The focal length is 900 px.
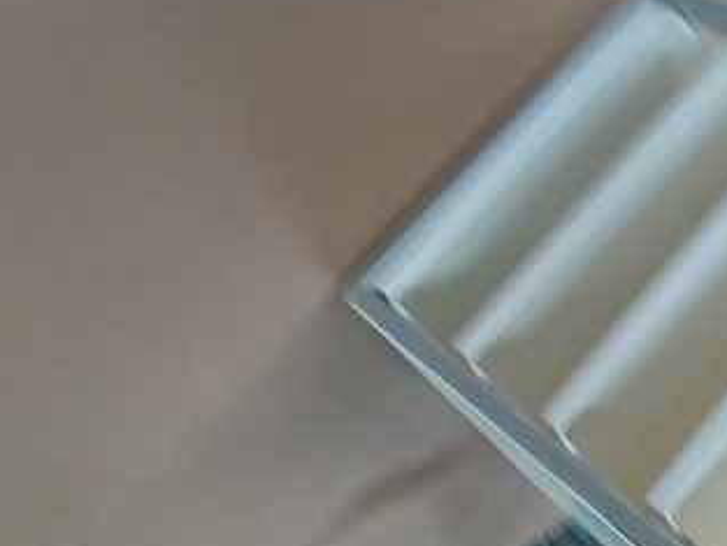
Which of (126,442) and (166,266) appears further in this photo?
(126,442)

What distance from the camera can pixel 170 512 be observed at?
1.811 ft

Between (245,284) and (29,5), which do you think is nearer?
(29,5)

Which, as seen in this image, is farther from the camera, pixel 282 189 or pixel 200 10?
pixel 282 189

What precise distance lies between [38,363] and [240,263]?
0.111 m

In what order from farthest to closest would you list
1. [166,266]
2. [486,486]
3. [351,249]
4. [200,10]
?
[486,486] > [351,249] > [166,266] > [200,10]

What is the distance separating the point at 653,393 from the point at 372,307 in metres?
0.165

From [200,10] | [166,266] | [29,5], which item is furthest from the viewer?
[166,266]

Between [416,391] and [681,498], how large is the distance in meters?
0.275

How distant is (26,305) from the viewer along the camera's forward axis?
0.417 meters

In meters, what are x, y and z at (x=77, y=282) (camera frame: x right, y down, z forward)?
(-0.133, 0.004, 0.427)

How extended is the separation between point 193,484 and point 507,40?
323mm

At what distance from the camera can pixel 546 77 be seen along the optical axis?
551 millimetres

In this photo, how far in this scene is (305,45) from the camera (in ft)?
1.418

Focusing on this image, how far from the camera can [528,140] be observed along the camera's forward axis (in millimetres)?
535

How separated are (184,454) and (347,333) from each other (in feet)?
0.395

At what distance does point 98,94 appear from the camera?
383mm

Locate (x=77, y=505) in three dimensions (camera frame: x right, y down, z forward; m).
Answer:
(-0.155, 0.126, 0.502)

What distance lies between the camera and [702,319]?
1.492ft

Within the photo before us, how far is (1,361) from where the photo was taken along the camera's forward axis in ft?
1.391

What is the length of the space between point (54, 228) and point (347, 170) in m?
0.160

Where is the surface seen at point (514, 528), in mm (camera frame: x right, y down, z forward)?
(148, 249, 880)

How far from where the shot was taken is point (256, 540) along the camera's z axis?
62.3cm
